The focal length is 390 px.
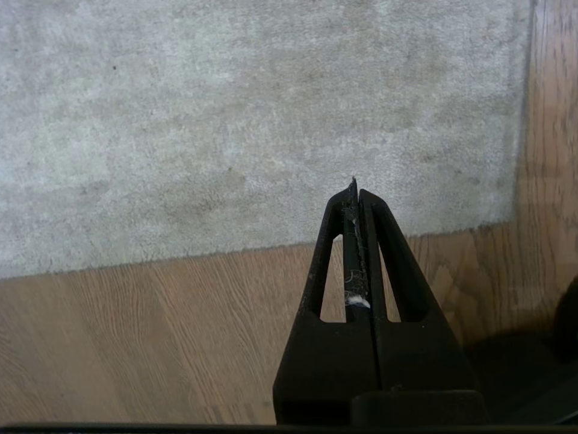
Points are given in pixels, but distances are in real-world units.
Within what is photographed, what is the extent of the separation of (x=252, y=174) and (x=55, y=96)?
0.24 meters

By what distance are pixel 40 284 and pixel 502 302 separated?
67.2cm

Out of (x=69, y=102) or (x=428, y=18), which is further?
(x=69, y=102)

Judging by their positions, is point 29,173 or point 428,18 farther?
point 29,173

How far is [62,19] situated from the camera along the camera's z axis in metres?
0.43

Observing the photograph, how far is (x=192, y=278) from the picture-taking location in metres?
0.55

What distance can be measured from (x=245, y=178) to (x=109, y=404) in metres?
0.51

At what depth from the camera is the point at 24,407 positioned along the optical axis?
733mm

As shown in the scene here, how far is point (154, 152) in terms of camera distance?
0.48 m

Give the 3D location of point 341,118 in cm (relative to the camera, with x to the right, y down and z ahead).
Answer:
(6.0, -11.0, 43.5)

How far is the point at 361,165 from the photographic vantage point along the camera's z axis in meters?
0.45

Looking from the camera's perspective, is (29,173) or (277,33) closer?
(277,33)

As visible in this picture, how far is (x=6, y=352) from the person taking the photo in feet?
2.23

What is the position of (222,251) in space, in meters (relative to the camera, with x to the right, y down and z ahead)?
(-0.087, 0.047, 0.521)

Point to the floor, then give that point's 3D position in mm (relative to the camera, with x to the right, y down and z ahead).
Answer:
(118,343), at (-267, 200, 630)

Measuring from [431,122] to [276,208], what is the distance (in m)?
0.21

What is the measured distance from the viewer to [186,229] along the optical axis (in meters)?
0.51

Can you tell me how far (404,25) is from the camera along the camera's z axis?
39.1cm
